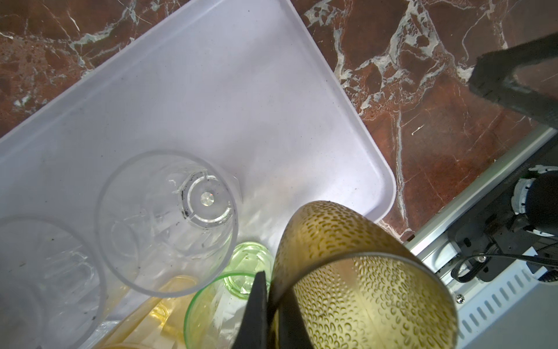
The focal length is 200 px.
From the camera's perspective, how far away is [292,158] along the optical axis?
0.681ft

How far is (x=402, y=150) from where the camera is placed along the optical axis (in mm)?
216

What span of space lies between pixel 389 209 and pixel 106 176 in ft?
0.954

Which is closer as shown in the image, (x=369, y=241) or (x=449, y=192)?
(x=369, y=241)

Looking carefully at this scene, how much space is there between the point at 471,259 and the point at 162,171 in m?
0.342

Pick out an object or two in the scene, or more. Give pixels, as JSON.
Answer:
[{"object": "olive-brown glass", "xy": [362, 287]}]

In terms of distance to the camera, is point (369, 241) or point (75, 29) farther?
point (75, 29)

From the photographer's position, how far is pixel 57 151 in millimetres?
195

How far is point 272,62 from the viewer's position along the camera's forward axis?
202mm

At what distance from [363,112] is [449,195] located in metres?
0.133

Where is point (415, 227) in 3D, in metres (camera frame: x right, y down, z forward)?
(0.155, 0.057, 0.221)

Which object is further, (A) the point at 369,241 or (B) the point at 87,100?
(B) the point at 87,100

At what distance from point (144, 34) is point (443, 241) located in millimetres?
383

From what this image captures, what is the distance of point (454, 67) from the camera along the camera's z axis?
8.44 inches

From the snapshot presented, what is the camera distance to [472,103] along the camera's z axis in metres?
0.217

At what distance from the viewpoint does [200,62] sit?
19.8cm

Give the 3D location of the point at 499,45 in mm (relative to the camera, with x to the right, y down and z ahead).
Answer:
(244, -132, 215)

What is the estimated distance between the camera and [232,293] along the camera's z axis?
8.27 inches
